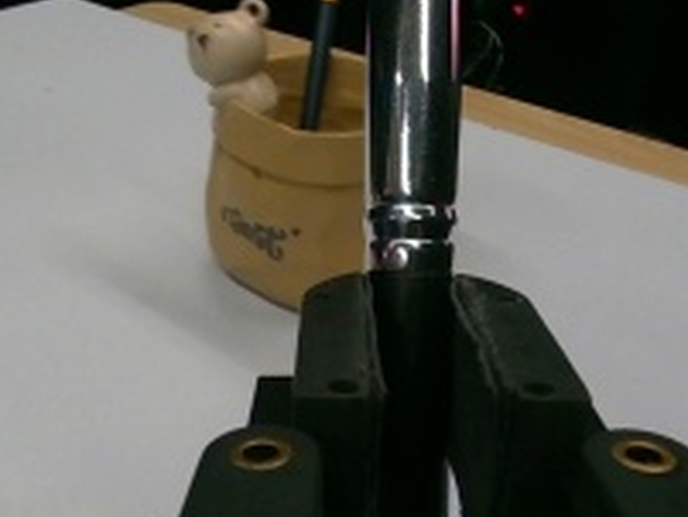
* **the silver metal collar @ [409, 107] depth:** 8.6 centimeters.
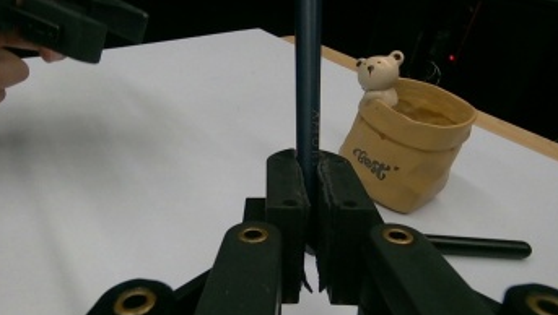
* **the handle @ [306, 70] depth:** 8.3 centimeters.
